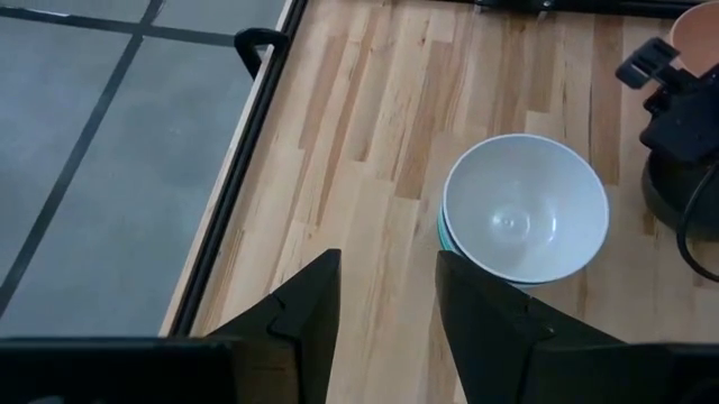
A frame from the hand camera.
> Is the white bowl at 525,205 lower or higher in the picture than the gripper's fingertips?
higher
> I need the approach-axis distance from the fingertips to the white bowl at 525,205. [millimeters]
265 mm
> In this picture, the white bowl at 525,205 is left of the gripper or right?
right
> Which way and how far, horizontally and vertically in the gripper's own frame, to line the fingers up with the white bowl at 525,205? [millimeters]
right: 162 mm; down: 76 mm
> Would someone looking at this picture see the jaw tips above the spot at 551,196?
no
